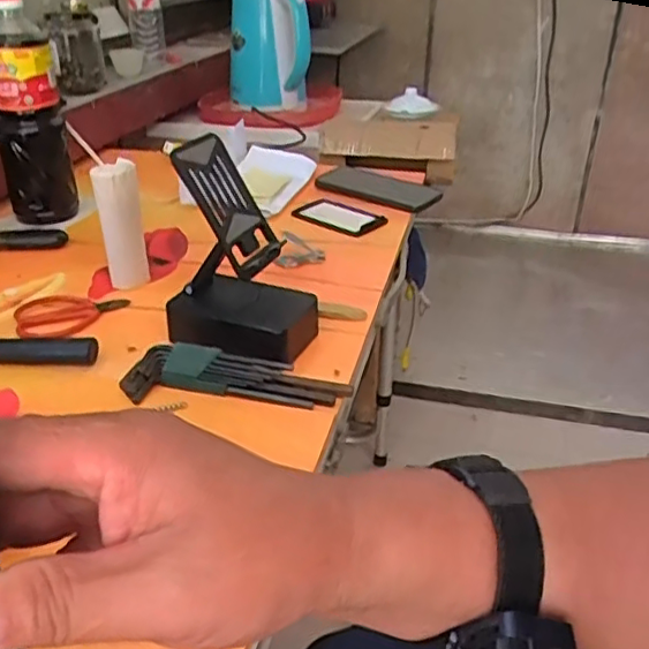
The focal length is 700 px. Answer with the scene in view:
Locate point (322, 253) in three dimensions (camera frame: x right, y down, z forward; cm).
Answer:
(-0.3, -7.9, 76.9)

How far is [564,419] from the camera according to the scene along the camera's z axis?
134.7 centimetres

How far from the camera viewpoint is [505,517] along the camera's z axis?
10.08 inches

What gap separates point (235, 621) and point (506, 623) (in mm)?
98

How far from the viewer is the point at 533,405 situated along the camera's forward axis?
1382 mm

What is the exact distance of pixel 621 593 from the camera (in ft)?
0.872

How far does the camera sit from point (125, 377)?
1.820 feet

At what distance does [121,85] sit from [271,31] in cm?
32.1

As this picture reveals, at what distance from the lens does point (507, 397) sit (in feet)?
4.603

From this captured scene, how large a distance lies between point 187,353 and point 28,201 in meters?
0.398

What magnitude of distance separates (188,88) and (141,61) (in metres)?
0.160

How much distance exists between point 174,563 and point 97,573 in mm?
22

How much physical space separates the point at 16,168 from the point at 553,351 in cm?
113.9

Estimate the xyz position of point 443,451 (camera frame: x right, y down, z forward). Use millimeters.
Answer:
(215, 230, 1269)

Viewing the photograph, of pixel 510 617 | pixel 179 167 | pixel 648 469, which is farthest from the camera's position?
pixel 179 167

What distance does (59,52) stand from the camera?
3.440 feet

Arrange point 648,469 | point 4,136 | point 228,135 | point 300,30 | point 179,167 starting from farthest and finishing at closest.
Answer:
point 300,30
point 228,135
point 4,136
point 179,167
point 648,469

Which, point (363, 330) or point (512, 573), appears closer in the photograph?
point (512, 573)

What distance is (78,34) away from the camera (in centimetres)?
105.3

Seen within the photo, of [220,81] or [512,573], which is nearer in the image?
[512,573]

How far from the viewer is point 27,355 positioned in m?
0.569

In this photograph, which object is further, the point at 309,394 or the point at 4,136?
the point at 4,136

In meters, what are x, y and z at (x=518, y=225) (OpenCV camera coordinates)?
(0.534, -0.273, 1.934)
